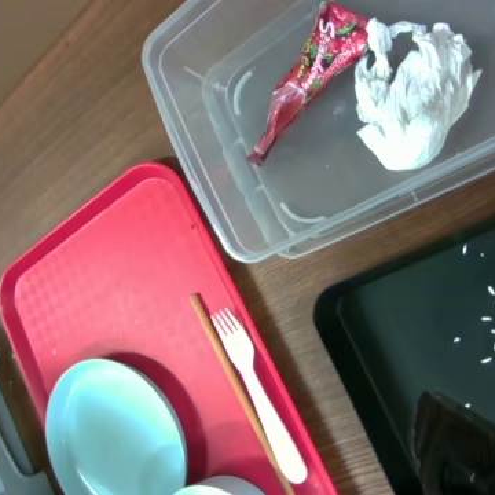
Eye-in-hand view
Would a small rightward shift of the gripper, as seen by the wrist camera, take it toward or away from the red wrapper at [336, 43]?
toward
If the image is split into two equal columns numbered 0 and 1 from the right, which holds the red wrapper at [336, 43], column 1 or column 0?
column 0
